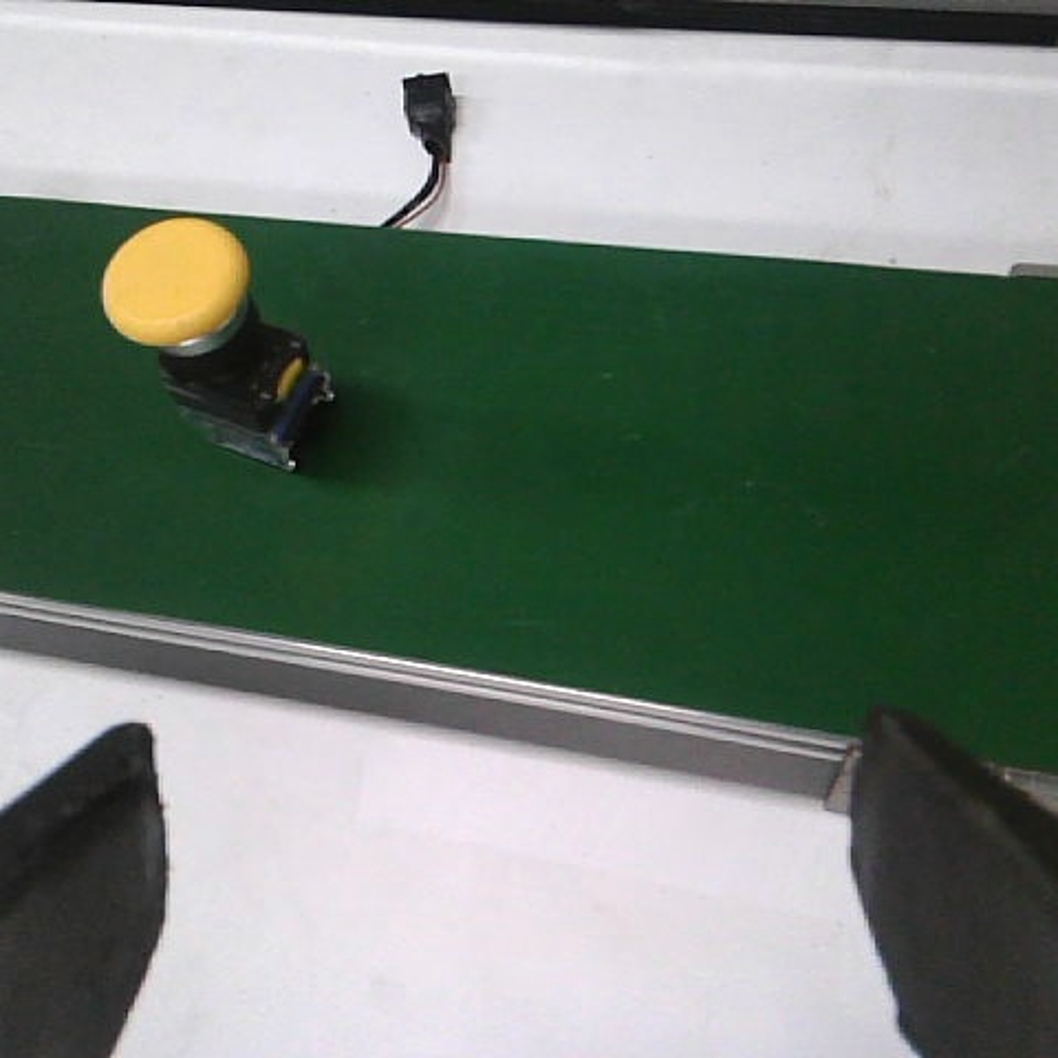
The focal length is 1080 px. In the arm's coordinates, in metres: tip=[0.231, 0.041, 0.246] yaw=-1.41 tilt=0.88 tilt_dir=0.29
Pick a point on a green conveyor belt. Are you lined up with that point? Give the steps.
Green conveyor belt: at (763, 490)
Spot straight below the gripper: (661, 999)
Error right in the image ≈ 0.044 m
Error up in the image ≈ 0.123 m
Image right, in the arm's axes = (cos(yaw), sin(yaw)) = (cos(-1.41), sin(-1.41)) = (0.160, -0.987)
Image up, in the arm's axes = (-sin(yaw), cos(yaw)) = (0.987, 0.160)
Move = error right · image right + error up · image up = 0.044 · (0.160, -0.987) + 0.123 · (0.987, 0.160) = (0.128, -0.024) m
Goal = tip + move = (0.231, 0.041) + (0.128, -0.024) = (0.359, 0.017) m
Distance to move = √(0.128² + (-0.024)²) = 0.130 m
Lined up (within 0.02 m)? 0.130 ≥ 0.02, so no
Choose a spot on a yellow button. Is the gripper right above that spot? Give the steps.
Yellow button: at (175, 281)
Spot straight below the gripper: (661, 999)
Error right in the image ≈ -0.093 m
Error up in the image ≈ 0.146 m
Image right, in the arm's axes = (cos(yaw), sin(yaw)) = (cos(-1.41), sin(-1.41)) = (0.160, -0.987)
Image up, in the arm's axes = (-sin(yaw), cos(yaw)) = (0.987, 0.160)
Move = error right · image right + error up · image up = -0.093 · (0.160, -0.987) + 0.146 · (0.987, 0.160) = (0.129, 0.115) m
Goal = tip + move = (0.231, 0.041) + (0.129, 0.115) = (0.360, 0.156) m
Distance to move = √(0.129² + 0.115²) = 0.173 m
Lined up (within 0.02 m)? 0.173 ≥ 0.02, so no
